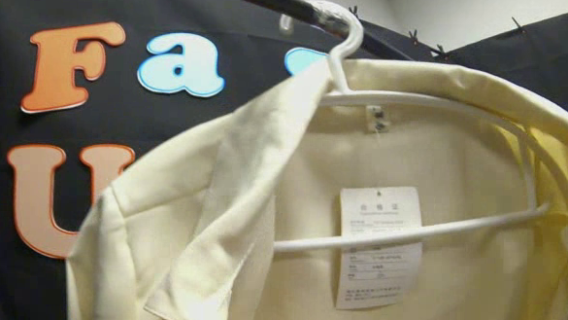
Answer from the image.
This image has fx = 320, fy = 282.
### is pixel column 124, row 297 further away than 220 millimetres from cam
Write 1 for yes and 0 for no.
0

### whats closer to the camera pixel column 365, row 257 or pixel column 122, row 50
pixel column 365, row 257

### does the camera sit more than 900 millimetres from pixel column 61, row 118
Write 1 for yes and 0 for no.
0

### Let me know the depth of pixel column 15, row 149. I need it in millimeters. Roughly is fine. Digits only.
521

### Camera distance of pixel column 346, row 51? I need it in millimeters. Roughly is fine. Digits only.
202

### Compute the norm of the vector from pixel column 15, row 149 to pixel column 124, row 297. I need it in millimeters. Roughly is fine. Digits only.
652

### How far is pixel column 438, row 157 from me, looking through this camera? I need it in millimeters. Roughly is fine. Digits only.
215

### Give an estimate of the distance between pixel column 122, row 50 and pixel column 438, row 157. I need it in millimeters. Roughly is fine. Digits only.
784

